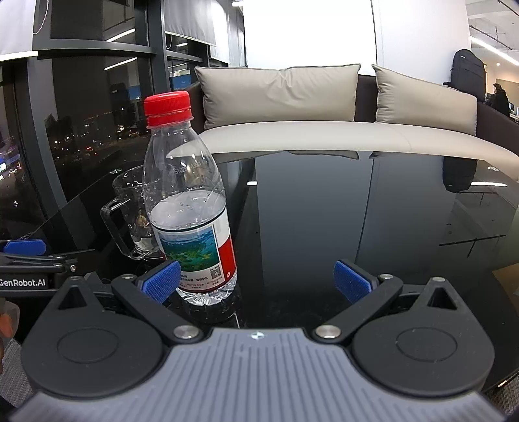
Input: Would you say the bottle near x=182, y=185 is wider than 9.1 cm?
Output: No
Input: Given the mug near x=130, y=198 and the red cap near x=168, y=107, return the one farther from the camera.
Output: The mug
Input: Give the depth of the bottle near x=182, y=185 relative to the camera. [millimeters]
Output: 161 mm
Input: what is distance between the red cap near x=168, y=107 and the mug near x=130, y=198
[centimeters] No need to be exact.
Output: 13 cm
